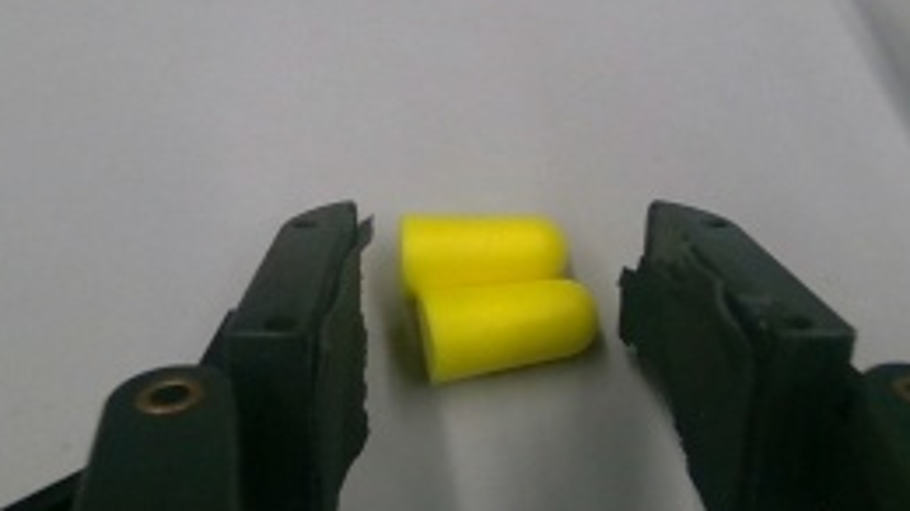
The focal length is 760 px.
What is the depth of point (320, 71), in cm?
13.7
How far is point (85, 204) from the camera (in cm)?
12.1
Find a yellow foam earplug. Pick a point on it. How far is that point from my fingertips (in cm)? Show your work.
Where the fingertips would meet: pixel (496, 258), depth ~ 11.2 cm
Yellow foam earplug: pixel (502, 327), depth ~ 10.1 cm
Forward = object depth - fingertip depth = 10.1 - 11.2 = -1.1 cm
Right of the fingertips ~ 0.0 cm
Down from the fingertips ~ 0.9 cm
Distance = sqrt(forward**2 + right**2 + down**2) = sqrt((-1.1)**2 + 0.0**2 + 0.9**2) = 1.4 cm
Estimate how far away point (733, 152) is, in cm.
12.9
